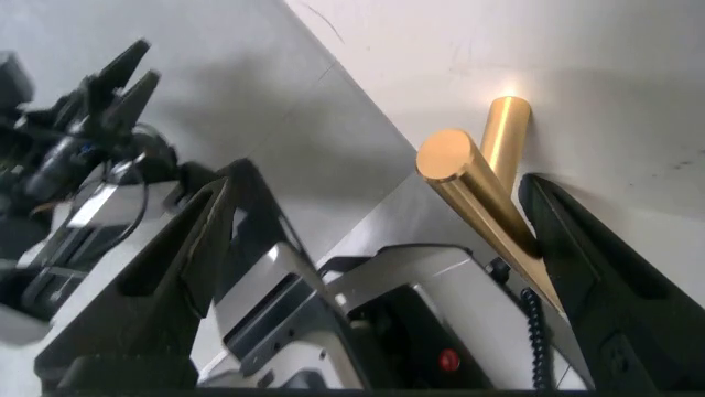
**From where the camera stands, is pixel x=270, y=286 or pixel x=362, y=313 closer?
1. pixel x=270, y=286
2. pixel x=362, y=313**
1

**Estimate the distance from the camera to pixel x=266, y=278.
1. 6.8 inches
2. 20.5 inches
3. 11.8 inches**
2

**Range to pixel x=510, y=373?
1. 49.4 inches
2. 23.8 inches
3. 11.5 inches**
2

